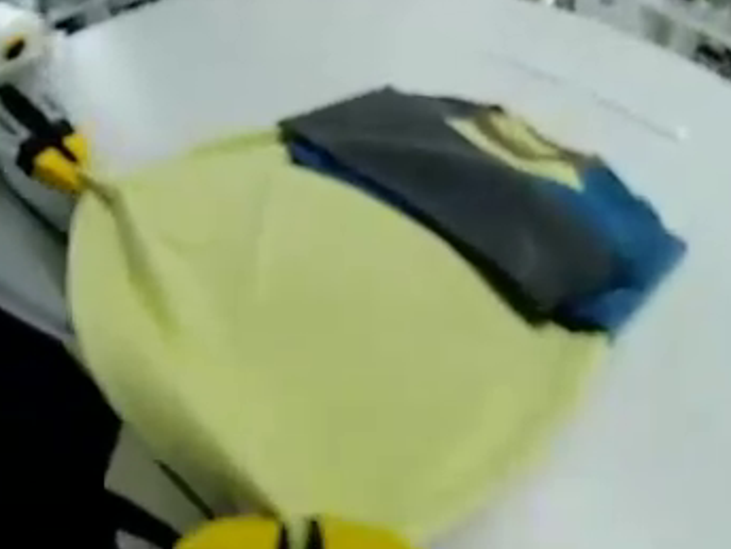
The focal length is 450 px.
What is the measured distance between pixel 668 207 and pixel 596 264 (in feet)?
0.433

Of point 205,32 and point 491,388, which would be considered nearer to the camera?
point 491,388

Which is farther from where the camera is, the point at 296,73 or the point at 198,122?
the point at 296,73

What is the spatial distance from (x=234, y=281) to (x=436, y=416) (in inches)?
4.96

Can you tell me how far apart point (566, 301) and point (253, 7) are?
1.070 m

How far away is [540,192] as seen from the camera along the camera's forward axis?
0.302 meters

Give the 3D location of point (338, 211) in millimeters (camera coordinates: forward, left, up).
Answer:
(282, 16, 40)

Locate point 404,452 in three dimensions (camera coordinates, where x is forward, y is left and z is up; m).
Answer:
(0.167, -0.017, -0.069)

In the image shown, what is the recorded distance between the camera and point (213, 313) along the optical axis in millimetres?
214

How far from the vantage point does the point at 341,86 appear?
18.77 inches

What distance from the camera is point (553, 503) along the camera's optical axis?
0.516 feet

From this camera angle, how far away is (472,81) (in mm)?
482

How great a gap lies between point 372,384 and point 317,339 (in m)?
0.035

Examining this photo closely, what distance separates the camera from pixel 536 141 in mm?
362

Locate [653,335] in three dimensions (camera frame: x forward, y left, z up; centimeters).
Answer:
(21.7, -16.8, -3.1)

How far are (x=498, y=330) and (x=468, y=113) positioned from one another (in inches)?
10.22

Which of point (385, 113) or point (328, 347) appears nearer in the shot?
point (328, 347)

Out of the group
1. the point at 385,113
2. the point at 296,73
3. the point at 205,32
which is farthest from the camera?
the point at 205,32

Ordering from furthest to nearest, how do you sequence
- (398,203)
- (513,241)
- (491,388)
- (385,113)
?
1. (385,113)
2. (398,203)
3. (513,241)
4. (491,388)

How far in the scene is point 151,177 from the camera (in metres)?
0.323

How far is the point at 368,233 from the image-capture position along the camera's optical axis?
26.3cm

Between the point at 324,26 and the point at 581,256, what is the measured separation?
2.167 feet

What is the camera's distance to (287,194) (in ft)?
0.991
